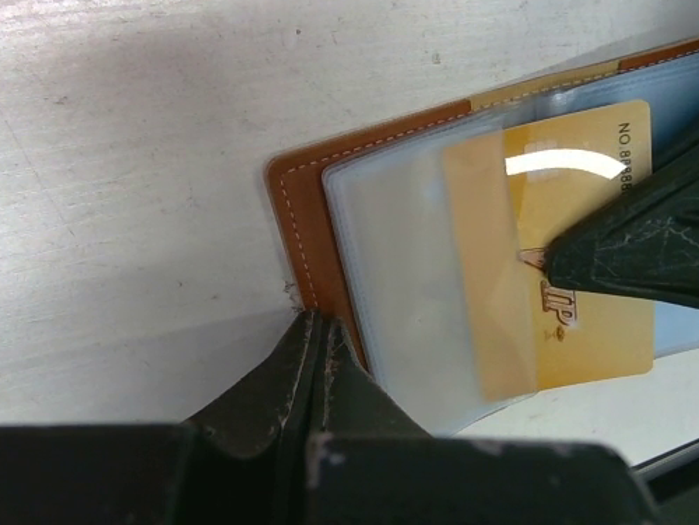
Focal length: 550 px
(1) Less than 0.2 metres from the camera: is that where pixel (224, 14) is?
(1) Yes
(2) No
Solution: 1
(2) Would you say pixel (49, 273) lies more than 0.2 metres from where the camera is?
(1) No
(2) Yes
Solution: 1
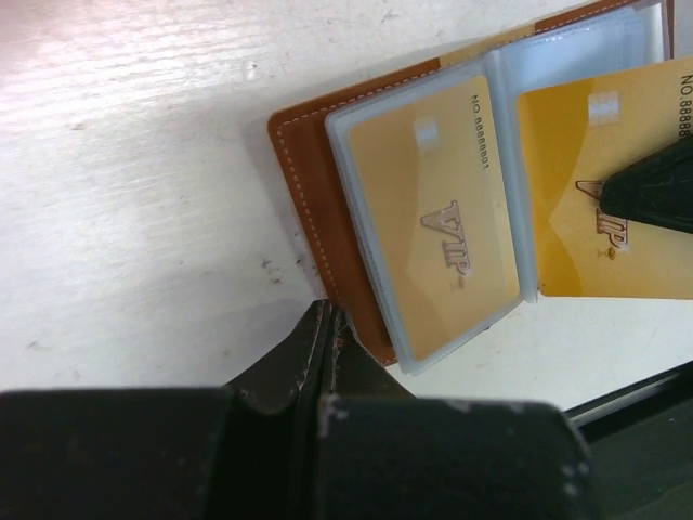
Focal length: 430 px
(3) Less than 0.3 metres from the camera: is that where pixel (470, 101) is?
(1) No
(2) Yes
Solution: 2
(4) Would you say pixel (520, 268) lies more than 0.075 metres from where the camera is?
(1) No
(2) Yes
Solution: 2
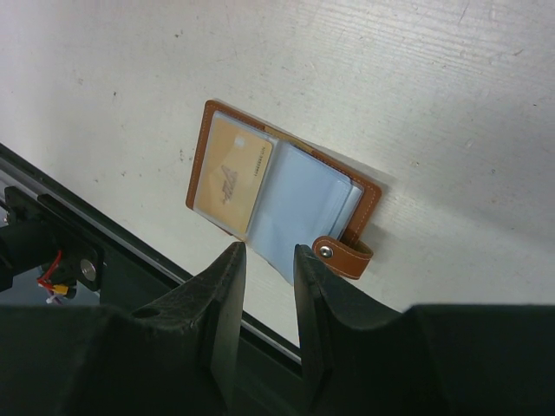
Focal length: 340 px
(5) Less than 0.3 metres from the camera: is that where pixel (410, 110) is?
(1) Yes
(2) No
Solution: 1
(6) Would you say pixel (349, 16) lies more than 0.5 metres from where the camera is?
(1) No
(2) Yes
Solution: 1
